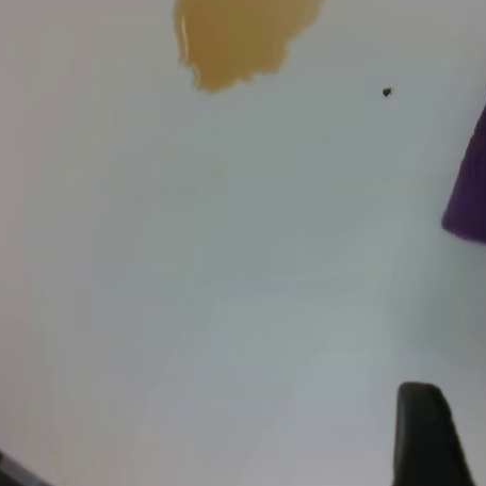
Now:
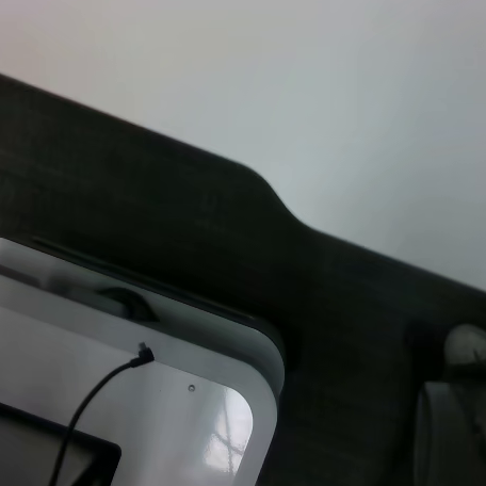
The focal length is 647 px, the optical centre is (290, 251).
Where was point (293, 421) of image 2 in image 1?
out of view
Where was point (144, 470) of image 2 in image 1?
out of view
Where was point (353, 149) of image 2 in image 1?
out of view
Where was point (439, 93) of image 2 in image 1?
out of view
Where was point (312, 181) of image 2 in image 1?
out of view
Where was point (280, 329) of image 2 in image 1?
out of view
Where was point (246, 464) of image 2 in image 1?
out of view
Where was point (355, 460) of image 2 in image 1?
out of view
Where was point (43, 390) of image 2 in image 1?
out of view
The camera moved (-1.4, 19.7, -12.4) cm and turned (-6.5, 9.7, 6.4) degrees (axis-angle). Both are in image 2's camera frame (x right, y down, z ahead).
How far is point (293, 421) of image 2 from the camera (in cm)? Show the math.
Match in image 1: out of view, so can't triangulate
Estimated depth ≈ 127.7 cm
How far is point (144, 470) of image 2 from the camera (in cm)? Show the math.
Match in image 1: out of view, so can't triangulate
Estimated depth ≈ 59.3 cm
